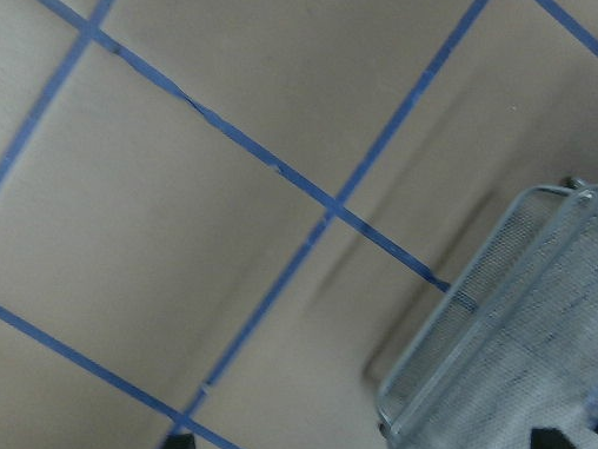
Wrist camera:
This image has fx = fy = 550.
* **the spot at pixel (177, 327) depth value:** 19 inches
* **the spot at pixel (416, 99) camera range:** 18 inches
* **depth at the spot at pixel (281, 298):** 19 inches
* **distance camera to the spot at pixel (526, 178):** 19 inches
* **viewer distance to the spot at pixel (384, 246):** 19 inches
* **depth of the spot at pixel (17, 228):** 18 inches
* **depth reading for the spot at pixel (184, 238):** 18 inches
